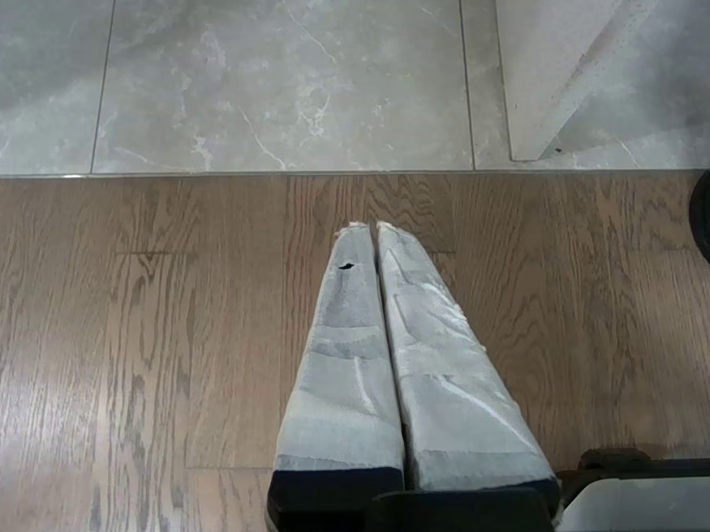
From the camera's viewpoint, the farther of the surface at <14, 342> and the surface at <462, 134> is the surface at <462, 134>.
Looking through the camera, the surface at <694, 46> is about 93 centimeters away.
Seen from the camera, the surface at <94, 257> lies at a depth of 79 centimeters.
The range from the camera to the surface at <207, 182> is 83 centimeters.
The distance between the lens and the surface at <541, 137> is 78 centimeters.
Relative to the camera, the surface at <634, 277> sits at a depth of 82 centimeters.
